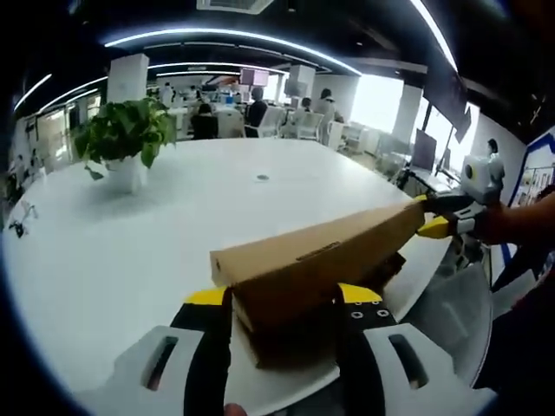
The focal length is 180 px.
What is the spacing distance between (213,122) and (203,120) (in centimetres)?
17.0

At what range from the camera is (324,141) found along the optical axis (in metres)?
3.96

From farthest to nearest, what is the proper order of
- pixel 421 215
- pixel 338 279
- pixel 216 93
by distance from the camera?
pixel 216 93
pixel 421 215
pixel 338 279

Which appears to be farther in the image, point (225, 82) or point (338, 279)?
point (225, 82)

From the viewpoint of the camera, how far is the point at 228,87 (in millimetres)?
5295

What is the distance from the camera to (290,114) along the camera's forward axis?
11.221 feet

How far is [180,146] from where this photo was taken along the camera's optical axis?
847mm

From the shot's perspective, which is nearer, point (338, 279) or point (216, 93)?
point (338, 279)

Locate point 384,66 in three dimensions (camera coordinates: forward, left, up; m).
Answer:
(3.244, -2.681, 3.757)

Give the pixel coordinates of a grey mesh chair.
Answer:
(454, 299)

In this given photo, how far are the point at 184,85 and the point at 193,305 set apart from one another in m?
7.35

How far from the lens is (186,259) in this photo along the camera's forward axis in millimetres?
312

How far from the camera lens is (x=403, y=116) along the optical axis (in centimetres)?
381.7

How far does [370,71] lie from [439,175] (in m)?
4.73

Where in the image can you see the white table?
[121, 251]

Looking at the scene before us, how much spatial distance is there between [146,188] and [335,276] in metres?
0.61

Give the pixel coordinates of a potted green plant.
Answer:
(123, 135)

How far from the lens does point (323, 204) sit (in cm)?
57.2

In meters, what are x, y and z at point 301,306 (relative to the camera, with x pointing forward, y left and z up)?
(0.103, -0.011, -0.063)

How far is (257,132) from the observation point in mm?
2501

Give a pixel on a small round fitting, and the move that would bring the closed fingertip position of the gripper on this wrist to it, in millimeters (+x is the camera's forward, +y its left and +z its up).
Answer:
(262, 178), offset (536, 78, 155)
